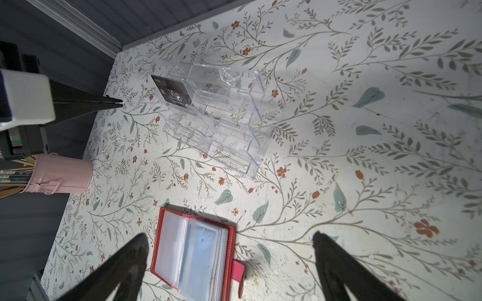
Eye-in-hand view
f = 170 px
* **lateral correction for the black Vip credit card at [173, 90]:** Left
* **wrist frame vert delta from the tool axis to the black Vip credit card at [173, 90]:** Up: 0.05m
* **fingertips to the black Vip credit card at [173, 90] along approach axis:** 0.21m
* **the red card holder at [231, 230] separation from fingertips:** 0.16m
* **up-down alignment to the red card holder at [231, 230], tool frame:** Down: 0.12m
